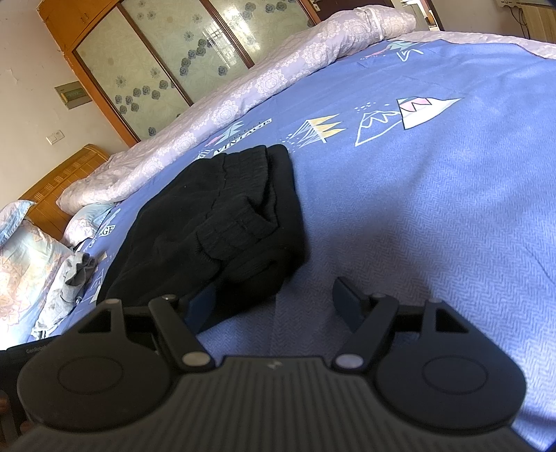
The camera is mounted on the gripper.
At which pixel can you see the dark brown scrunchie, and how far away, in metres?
I can't see the dark brown scrunchie here.
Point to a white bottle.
The camera can't see the white bottle from here.
